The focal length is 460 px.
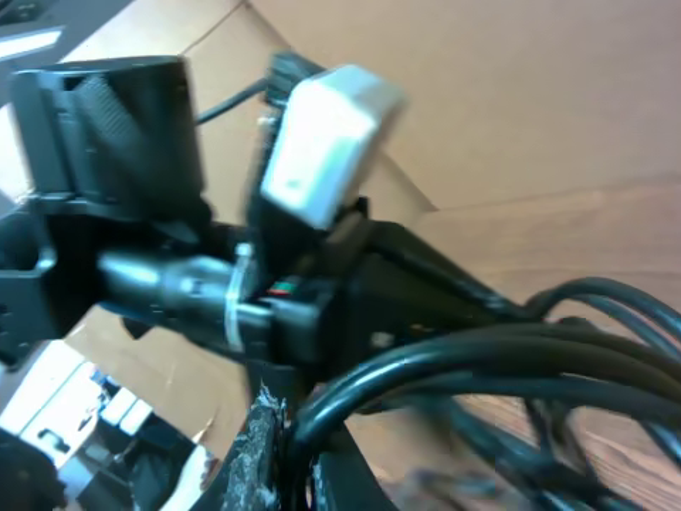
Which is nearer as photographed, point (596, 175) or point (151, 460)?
point (596, 175)

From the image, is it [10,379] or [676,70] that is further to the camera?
[676,70]

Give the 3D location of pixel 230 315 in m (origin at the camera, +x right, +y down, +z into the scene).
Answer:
(-0.038, 0.021, 0.159)

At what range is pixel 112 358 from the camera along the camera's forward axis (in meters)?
0.90

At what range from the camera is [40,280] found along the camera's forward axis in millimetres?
187

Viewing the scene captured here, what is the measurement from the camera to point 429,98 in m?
0.83

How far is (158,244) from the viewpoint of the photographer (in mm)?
200

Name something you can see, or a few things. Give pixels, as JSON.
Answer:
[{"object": "cables", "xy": [541, 348]}]

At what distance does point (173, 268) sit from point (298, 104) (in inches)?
3.84

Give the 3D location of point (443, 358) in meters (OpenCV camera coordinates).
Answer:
(0.017, 0.018, 0.080)

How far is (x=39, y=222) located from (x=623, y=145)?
2.328 ft

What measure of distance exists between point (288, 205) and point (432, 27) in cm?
66.2

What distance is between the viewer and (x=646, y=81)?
0.56m

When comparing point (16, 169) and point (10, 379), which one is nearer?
point (10, 379)

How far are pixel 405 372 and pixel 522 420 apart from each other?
0.53 metres

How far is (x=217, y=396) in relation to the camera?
0.98m

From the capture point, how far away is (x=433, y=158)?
3.178ft

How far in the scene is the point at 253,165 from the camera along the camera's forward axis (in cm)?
101.8
